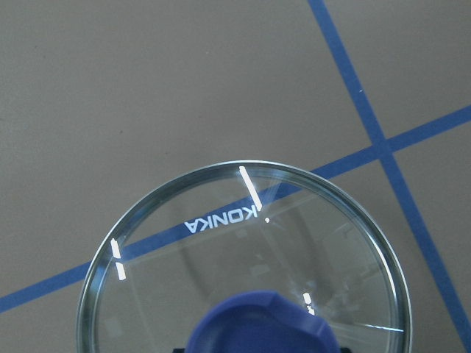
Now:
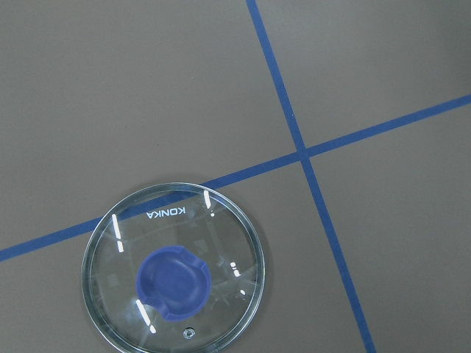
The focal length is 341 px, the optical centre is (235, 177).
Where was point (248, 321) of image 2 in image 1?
out of view
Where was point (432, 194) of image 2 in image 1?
out of view
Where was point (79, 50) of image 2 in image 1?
[56, 35]
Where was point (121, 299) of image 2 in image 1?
out of view
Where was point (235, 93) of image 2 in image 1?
[271, 68]
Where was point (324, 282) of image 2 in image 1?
[431, 344]
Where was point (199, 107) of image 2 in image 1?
[221, 94]
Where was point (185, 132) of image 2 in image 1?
[204, 132]
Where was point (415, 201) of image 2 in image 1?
out of view
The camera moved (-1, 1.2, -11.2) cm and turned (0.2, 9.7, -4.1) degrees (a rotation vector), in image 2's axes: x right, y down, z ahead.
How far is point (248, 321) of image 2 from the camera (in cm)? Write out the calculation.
In image 1: out of view, so can't triangulate
Estimated depth ~ 33.9 cm
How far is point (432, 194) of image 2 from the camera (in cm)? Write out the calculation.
In image 1: out of view, so can't triangulate
Estimated depth ~ 37.7 cm
